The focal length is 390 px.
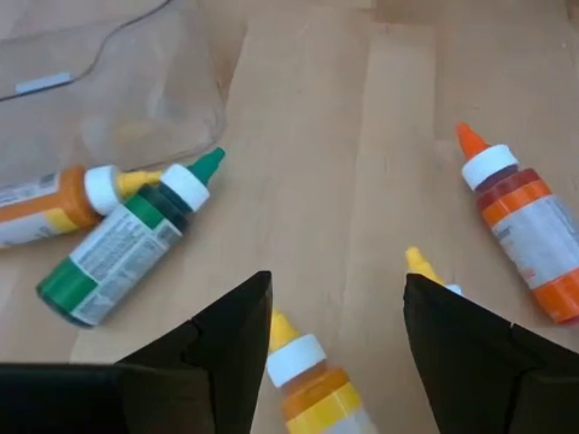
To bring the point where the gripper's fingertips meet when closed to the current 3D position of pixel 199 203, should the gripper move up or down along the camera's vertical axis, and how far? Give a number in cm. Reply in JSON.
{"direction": "up", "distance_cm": 2.8}

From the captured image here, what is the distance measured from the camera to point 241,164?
250 millimetres

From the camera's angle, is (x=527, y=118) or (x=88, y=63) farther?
(x=88, y=63)

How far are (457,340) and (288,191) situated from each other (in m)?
0.173

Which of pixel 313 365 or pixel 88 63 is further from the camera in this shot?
pixel 88 63

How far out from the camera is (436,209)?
0.227m

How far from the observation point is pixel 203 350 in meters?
0.063

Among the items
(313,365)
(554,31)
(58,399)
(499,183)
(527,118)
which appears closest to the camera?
(58,399)

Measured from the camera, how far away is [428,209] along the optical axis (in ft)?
0.746

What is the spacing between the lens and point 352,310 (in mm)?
208

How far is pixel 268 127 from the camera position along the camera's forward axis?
25.9 centimetres

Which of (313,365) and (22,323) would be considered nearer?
(313,365)

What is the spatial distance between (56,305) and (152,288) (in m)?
0.048

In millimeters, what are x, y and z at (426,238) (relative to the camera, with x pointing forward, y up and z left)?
(220, -12, -78)

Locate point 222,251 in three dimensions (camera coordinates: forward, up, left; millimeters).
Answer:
(227, -20, 39)

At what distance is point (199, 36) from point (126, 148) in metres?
0.107

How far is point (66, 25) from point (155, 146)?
0.484 ft

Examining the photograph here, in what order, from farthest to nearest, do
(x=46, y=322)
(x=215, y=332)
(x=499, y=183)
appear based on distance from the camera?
1. (x=46, y=322)
2. (x=499, y=183)
3. (x=215, y=332)

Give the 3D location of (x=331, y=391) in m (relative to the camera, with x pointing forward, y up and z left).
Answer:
(0.163, -0.074, -0.018)

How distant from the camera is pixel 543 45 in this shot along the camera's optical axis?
270mm

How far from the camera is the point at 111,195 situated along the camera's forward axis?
21.8 cm

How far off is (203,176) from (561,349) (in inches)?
7.53

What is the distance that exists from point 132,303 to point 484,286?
0.193 metres

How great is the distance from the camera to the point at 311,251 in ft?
0.730

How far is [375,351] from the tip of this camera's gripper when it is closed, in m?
0.106

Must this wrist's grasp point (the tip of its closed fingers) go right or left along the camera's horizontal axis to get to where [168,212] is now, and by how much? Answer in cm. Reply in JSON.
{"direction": "left", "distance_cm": 7.7}

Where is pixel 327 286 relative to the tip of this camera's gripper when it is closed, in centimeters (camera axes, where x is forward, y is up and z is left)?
(10.5, -1.8, -0.8)
